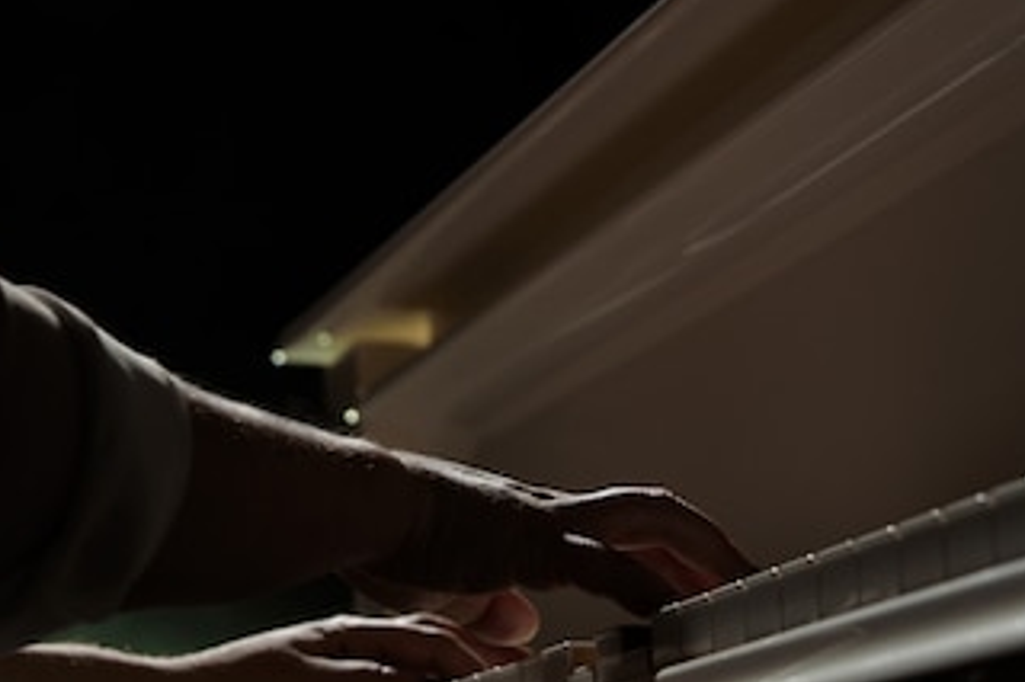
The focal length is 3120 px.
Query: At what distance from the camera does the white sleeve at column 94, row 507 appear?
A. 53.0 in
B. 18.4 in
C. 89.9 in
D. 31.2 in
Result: A.
